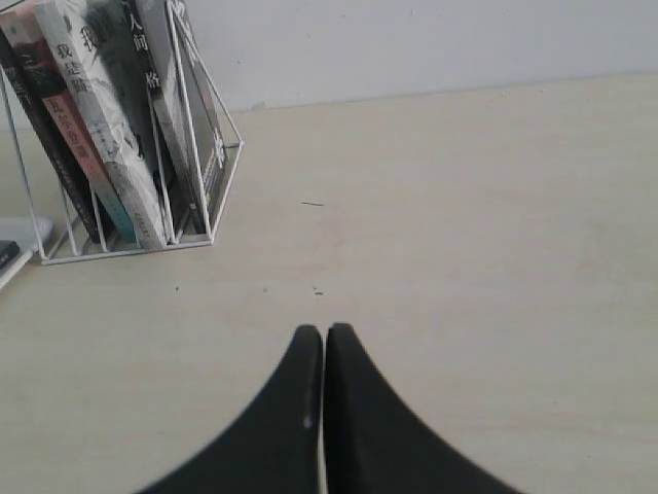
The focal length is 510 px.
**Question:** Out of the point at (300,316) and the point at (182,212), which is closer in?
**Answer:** Looking at the point at (300,316) and the point at (182,212), the camera sits closer to the point at (300,316).

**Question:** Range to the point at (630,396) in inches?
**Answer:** The camera is separated from the point at (630,396) by 11.3 inches.

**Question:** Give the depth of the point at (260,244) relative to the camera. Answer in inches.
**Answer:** The estimated depth of the point at (260,244) from the camera is 17.8 inches.

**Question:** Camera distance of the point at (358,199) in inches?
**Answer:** The camera is separated from the point at (358,199) by 19.1 inches.

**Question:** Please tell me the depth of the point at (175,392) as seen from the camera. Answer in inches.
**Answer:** The point at (175,392) lies at roughly 13.2 inches from the camera.

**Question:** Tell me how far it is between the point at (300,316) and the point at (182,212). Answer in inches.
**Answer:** The straight-line distance between the point at (300,316) and the point at (182,212) is 7.1 inches.

